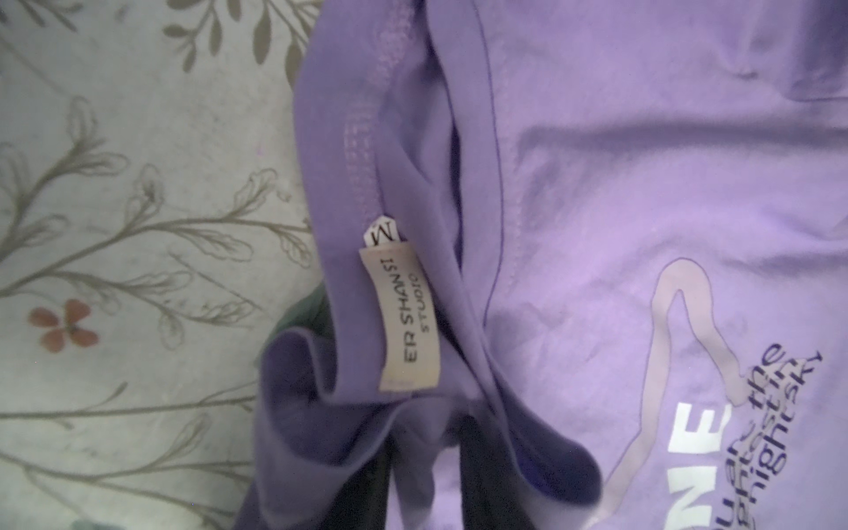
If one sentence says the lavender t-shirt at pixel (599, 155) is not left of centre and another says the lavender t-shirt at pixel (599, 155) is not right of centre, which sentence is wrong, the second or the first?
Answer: the second
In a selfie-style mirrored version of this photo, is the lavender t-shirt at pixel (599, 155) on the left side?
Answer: yes
